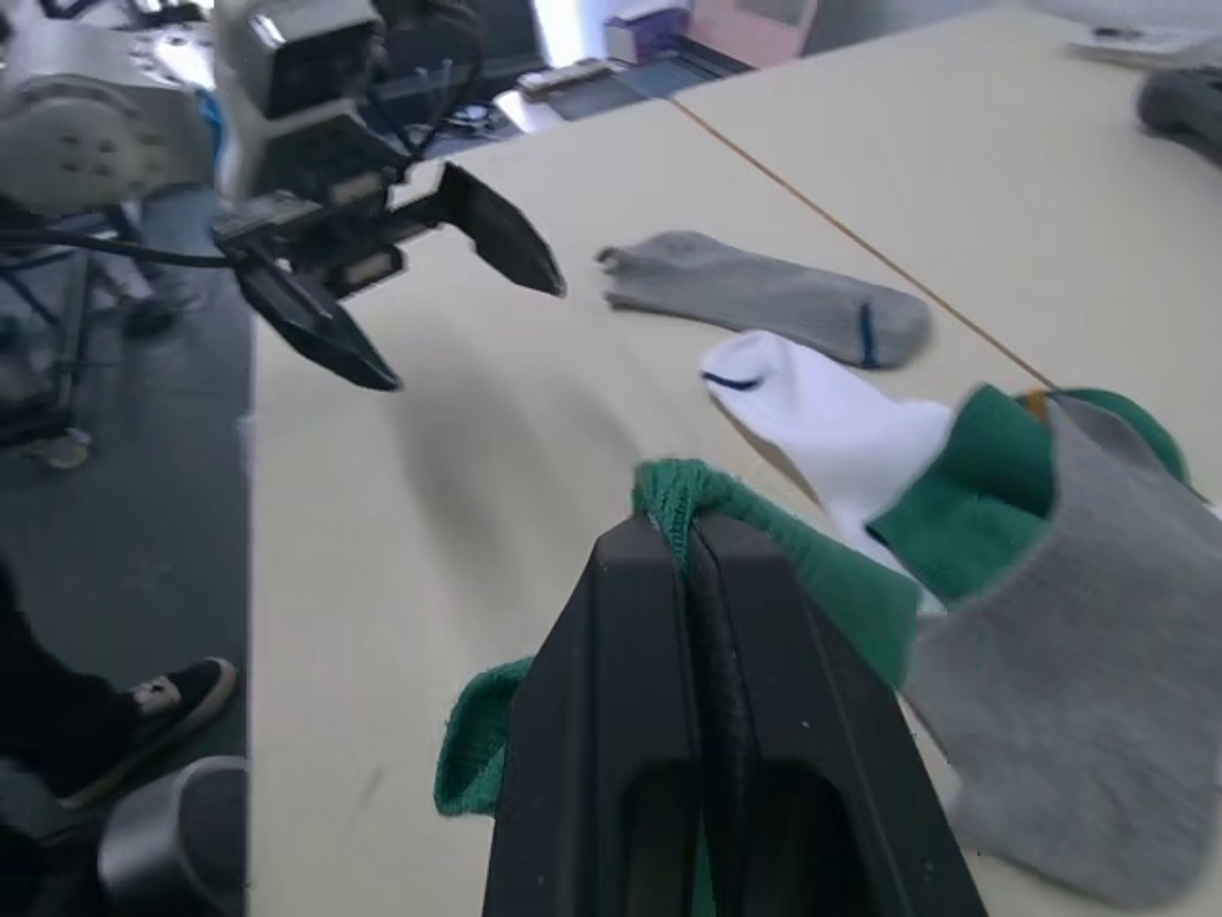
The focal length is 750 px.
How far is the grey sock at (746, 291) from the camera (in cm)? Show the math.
Actual size ~ 21.0 cm
Endpoints: (598, 256), (929, 336)
Apparent size = sqrt((929 - 598)**2 + (336 - 256)**2) = 341 px
Depth = focal length * actual size / apparent size = 750 * 21.0 / 341 = 46.2 cm
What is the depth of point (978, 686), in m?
0.243
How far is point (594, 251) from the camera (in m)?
0.501
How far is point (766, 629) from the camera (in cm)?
6.7
